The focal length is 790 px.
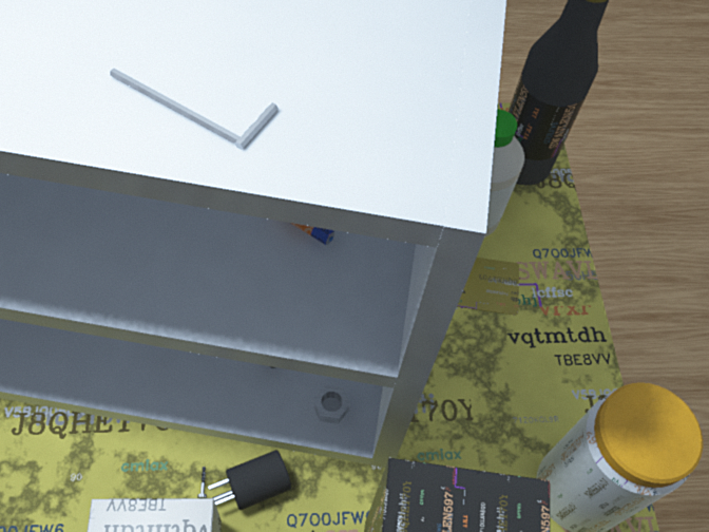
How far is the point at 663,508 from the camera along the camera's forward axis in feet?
5.185

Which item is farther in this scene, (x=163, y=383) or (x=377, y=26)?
(x=163, y=383)

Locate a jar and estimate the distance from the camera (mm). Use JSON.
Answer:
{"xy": [621, 457], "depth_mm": 490}

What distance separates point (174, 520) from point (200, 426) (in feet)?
0.322

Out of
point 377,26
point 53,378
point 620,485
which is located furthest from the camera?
point 53,378

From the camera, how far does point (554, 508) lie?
0.595 m

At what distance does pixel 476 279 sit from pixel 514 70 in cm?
157.1

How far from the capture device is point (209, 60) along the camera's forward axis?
36.3cm

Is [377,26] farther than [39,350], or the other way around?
[39,350]

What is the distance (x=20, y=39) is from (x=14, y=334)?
346 millimetres

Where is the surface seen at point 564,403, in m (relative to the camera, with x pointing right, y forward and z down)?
(0.177, 0.664, 0.115)

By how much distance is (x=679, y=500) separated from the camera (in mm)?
1590

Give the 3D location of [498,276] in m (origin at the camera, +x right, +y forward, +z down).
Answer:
(0.131, 0.721, 0.009)

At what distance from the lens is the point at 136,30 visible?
0.369 metres

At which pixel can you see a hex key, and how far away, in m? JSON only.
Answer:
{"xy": [196, 116], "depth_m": 0.341}

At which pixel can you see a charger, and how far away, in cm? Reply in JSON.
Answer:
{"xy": [254, 480], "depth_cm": 58.1}

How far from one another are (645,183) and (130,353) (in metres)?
1.653

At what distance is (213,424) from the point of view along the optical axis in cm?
61.6

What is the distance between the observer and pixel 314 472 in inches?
24.41

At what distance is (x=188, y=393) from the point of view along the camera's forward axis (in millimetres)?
627
